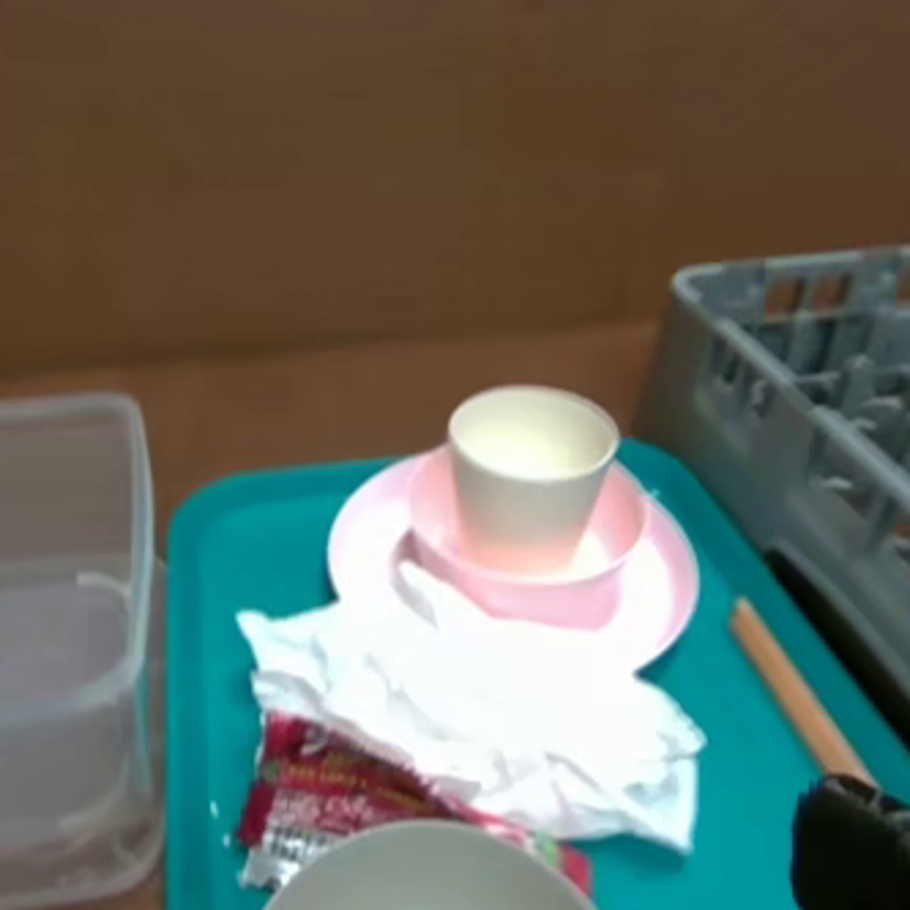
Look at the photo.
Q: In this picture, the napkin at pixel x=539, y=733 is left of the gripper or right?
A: Right.
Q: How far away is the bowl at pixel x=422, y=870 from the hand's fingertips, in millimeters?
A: 241 millimeters.
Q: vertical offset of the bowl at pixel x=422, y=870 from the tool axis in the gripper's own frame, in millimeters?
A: 186 millimeters down.
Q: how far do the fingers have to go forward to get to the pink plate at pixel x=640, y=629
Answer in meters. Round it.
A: 0.28 meters.
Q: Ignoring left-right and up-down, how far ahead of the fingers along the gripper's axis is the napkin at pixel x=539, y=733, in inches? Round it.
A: 8 inches.
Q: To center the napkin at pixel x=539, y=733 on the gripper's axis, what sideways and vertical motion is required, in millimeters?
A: 66 millimeters right, 168 millimeters down.
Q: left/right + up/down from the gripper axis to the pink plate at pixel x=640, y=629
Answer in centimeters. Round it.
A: 13 centimeters right, 17 centimeters down.
